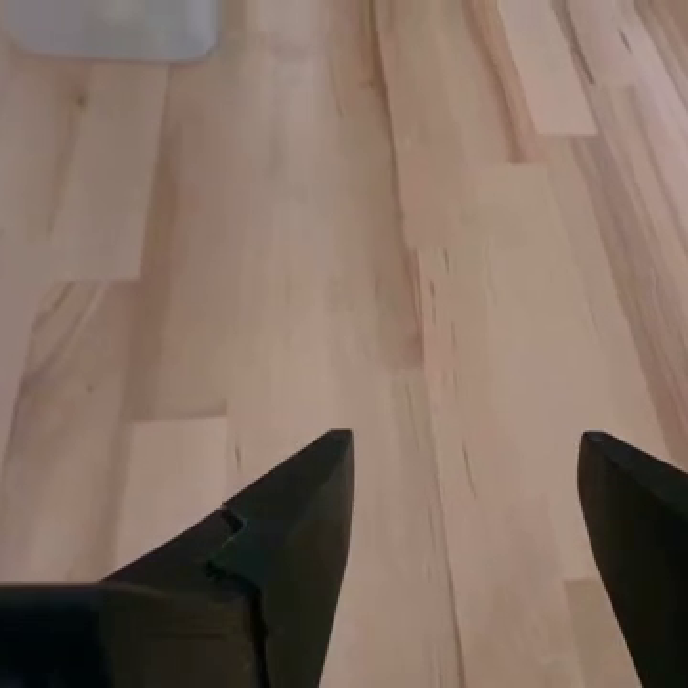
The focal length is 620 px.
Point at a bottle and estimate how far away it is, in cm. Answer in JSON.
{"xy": [96, 29], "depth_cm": 38.3}
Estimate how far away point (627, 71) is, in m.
0.440
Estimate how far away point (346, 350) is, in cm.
30.4
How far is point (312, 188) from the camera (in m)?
0.355
